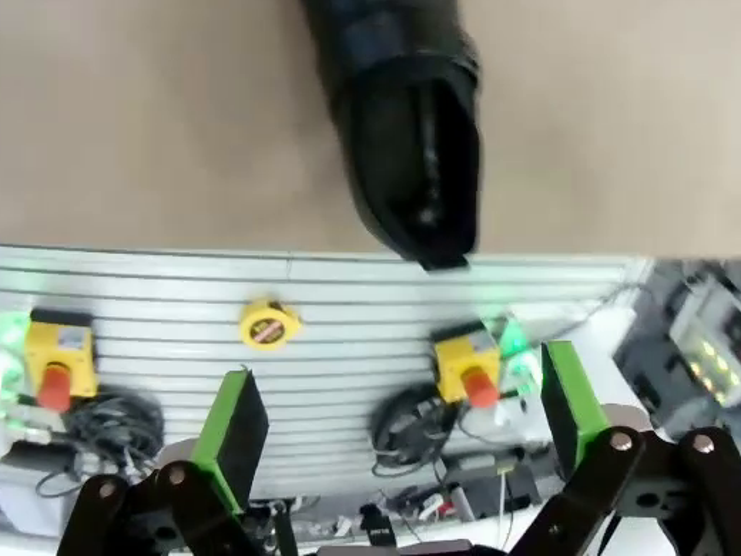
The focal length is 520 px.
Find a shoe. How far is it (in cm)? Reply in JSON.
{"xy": [392, 73], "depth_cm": 21.0}
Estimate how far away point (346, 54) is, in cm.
21.7
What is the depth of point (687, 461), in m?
0.084
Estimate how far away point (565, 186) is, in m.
0.397
